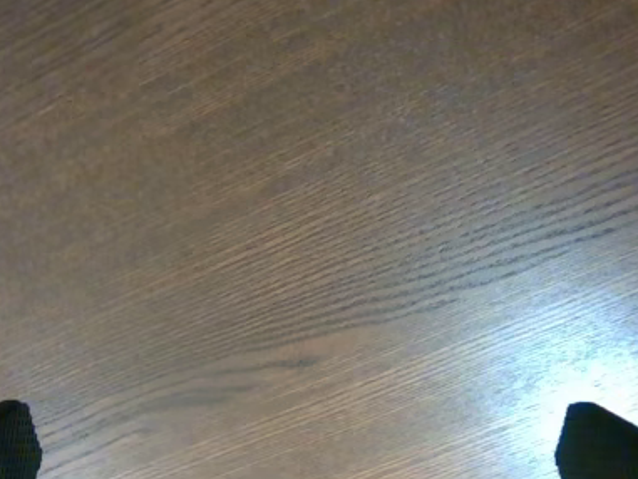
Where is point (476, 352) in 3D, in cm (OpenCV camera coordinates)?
(7.9, 5.7, 27.8)

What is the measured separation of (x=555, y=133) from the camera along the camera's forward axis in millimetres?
253

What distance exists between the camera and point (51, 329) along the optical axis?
276mm

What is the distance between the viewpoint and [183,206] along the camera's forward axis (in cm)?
26.1

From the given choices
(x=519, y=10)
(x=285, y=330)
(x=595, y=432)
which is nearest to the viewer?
(x=595, y=432)

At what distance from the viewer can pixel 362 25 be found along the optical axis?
0.794 feet

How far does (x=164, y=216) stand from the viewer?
0.861 ft

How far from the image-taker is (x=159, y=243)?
0.266 m

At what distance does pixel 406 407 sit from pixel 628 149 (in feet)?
0.539

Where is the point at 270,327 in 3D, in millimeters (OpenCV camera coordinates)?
(-25, 44, 275)

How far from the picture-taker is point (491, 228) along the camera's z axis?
263 mm

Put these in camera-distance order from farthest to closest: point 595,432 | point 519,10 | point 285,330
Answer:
point 285,330 > point 519,10 > point 595,432

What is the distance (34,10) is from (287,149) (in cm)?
13.2

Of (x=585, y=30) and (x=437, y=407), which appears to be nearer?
(x=585, y=30)

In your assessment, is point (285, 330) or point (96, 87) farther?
point (285, 330)

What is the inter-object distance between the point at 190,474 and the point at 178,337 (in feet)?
0.265

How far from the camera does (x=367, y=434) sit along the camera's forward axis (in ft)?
0.948

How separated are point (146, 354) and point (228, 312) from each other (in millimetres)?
50

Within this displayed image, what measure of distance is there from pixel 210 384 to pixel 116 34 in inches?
7.01

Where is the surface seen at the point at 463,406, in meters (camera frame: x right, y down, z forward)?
(0.074, 0.086, 0.285)

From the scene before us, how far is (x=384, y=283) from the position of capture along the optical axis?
0.885 feet

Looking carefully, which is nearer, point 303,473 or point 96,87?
point 96,87

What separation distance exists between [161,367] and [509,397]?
0.180m
